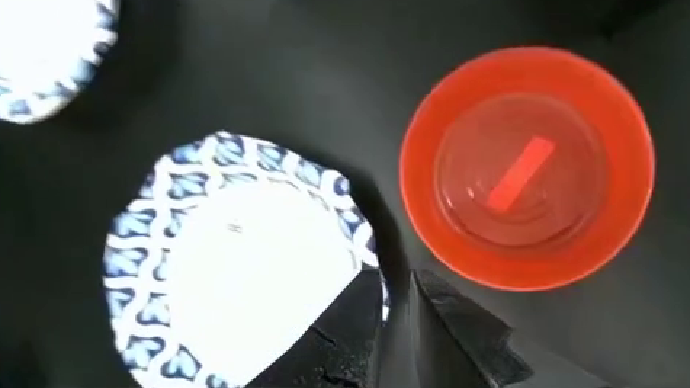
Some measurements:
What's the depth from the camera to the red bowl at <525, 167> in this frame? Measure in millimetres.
About 263 mm from the camera.
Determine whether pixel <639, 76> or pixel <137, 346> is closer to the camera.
I'd say pixel <639, 76>.
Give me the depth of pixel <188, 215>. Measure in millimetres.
Estimated at 314 mm.
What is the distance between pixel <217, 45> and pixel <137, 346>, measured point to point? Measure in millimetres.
~203 mm
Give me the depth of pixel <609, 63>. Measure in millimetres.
256 mm or so.
